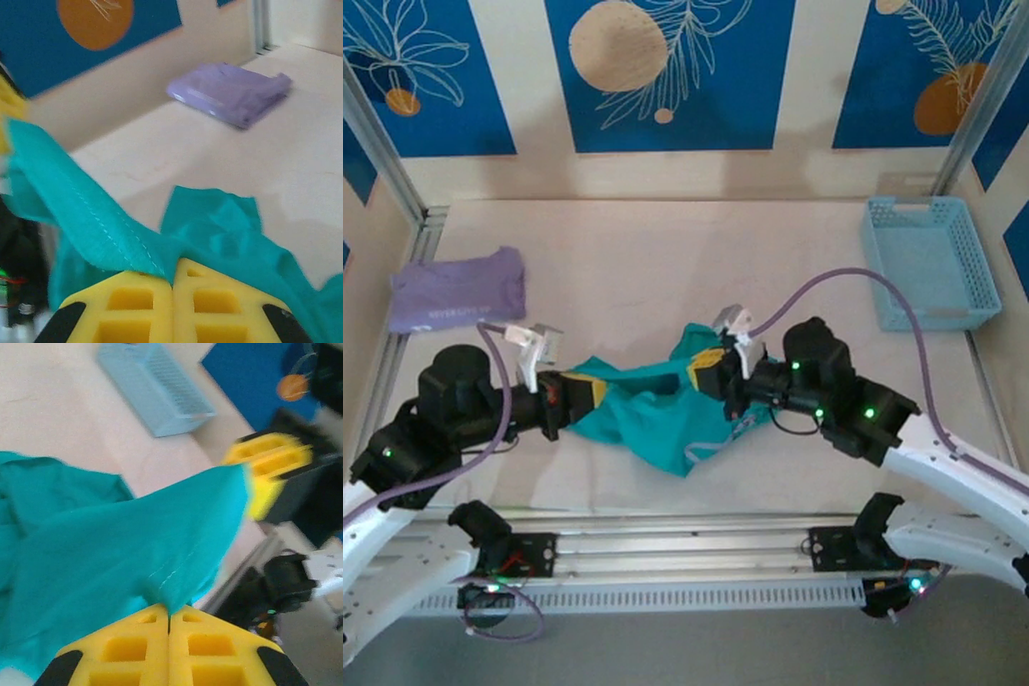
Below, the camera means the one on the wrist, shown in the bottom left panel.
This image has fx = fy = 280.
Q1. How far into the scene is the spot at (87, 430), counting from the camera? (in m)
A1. 0.541 m

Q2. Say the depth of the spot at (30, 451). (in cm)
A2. 43.7 cm

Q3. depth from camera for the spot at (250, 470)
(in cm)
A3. 18.1 cm

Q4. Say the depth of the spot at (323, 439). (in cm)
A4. 20.0 cm

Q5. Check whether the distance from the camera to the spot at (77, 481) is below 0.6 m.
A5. Yes

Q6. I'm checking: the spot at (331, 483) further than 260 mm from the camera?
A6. No

